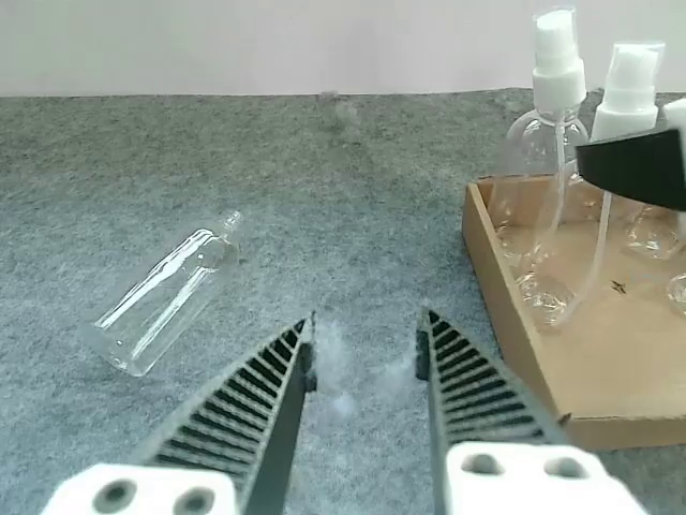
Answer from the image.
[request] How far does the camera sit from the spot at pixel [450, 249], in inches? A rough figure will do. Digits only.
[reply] 12
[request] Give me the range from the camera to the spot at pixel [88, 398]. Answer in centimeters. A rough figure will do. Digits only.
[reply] 25
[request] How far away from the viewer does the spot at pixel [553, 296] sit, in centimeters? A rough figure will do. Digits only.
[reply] 28
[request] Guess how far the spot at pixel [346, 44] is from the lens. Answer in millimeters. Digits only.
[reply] 412
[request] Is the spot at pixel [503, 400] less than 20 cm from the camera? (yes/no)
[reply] yes
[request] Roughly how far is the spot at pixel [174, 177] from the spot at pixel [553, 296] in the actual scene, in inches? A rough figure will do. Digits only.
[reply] 11
